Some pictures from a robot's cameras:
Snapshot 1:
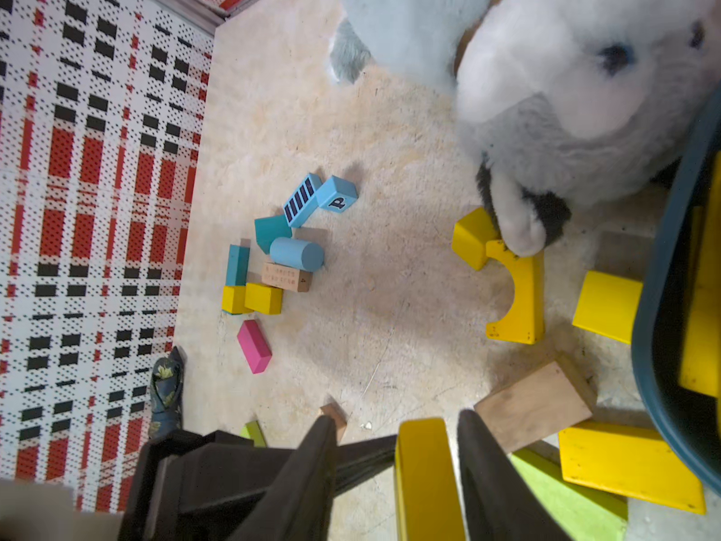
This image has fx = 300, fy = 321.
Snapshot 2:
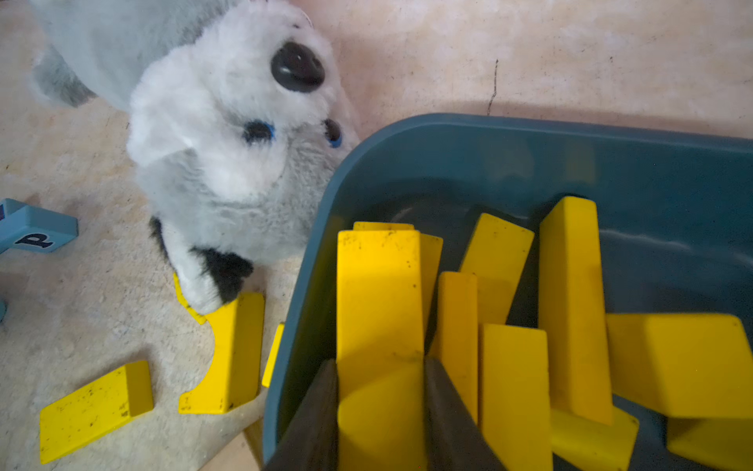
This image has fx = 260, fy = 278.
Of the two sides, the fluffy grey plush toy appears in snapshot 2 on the left.
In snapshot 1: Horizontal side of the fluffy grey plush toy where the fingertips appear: left
